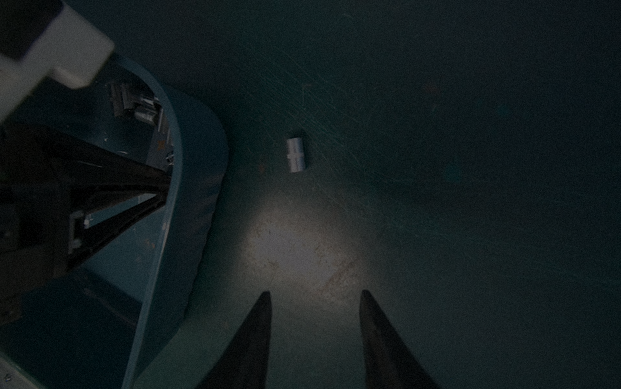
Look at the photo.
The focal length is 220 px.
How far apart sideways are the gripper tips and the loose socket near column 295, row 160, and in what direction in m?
0.011 to the left
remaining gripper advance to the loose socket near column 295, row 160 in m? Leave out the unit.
0.087
